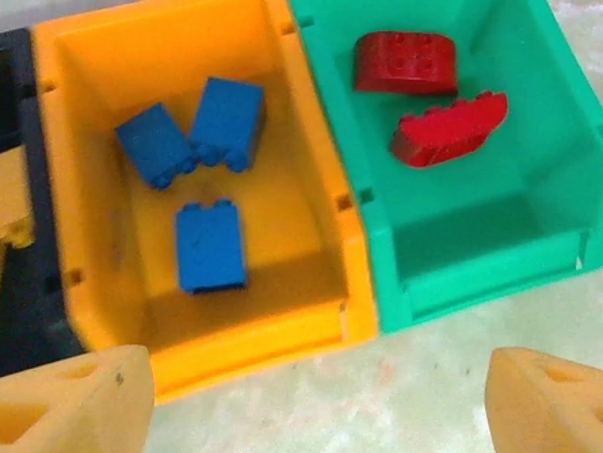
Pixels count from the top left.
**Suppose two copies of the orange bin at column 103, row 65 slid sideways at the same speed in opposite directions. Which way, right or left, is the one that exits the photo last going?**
right

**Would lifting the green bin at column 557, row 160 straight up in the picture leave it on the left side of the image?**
no

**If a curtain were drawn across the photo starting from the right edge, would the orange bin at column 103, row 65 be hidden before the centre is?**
no

